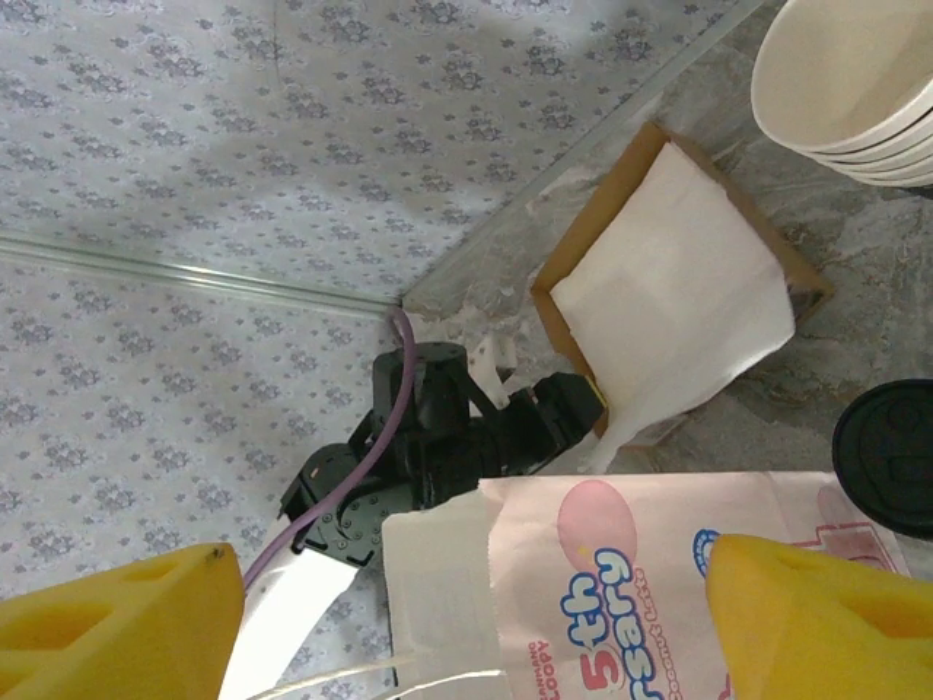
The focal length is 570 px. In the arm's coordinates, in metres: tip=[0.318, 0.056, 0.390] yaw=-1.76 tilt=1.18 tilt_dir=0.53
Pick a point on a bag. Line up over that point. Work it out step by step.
Bag: pixel (583, 598)
Where the gripper would land: right of the image
Gap right in the image ≈ -0.105 m
Gap up in the image ≈ -0.017 m
Image right, in the arm's axes = (cos(yaw), sin(yaw)) = (cos(-1.76), sin(-1.76)) = (-0.188, -0.982)
Image up, in the arm's axes = (-sin(yaw), cos(yaw)) = (0.982, -0.188)
Move = gap right × image right + gap up × image up = -0.105 × (-0.188, -0.982) + (-0.017) × (0.982, -0.188) = (0.003, 0.106) m
New position = tip + move = (0.318, 0.056) + (0.003, 0.106) = (0.321, 0.162) m
Distance to move = √(0.003² + 0.106²) = 0.106 m
Lined up before moving (within 0.02 m)? 0.106 ≥ 0.02, so no
